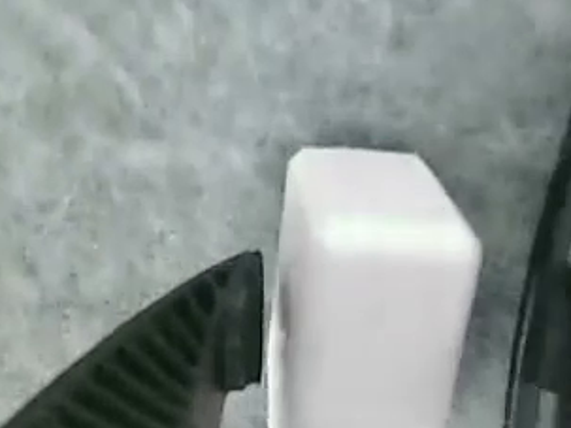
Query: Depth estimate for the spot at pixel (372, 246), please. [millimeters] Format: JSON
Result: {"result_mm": 110}
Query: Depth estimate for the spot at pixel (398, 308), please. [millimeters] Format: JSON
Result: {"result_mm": 114}
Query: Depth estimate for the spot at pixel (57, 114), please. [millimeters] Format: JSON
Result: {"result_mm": 138}
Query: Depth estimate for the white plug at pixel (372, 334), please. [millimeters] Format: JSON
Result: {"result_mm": 116}
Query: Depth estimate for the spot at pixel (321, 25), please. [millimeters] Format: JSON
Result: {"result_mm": 128}
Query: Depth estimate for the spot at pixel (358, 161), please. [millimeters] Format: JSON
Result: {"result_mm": 126}
